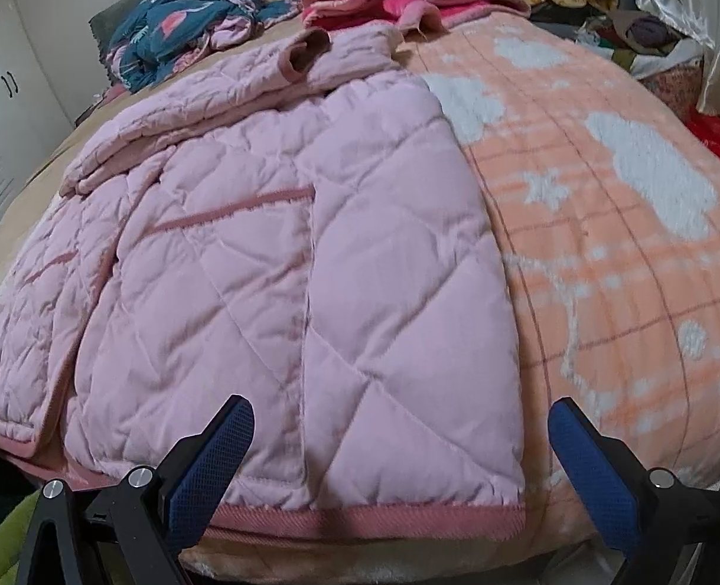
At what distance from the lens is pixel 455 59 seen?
38.7 centimetres

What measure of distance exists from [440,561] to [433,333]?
127mm

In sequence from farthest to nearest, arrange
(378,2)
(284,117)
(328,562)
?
(378,2) > (284,117) > (328,562)

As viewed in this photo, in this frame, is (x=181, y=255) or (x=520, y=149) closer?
(x=181, y=255)

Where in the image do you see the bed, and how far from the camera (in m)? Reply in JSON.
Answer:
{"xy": [670, 279], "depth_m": 0.144}

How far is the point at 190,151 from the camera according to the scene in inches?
12.33

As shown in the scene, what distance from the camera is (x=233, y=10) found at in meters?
0.922

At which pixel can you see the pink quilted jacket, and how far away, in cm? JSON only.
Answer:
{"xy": [286, 279], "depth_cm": 16.9}

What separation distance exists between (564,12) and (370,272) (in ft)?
5.638

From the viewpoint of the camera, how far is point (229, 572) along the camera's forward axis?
17.3cm

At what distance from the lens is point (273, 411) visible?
0.135 meters

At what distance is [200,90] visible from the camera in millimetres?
335

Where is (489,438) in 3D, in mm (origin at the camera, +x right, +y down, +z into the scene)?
(41, 48, 105)

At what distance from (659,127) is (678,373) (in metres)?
0.245

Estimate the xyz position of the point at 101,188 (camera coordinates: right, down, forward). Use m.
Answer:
(-0.329, -0.130, 0.357)

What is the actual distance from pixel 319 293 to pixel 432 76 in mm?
330

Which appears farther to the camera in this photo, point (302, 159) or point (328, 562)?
point (302, 159)

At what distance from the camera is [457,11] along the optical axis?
0.558 m

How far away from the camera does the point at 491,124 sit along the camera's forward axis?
254 mm
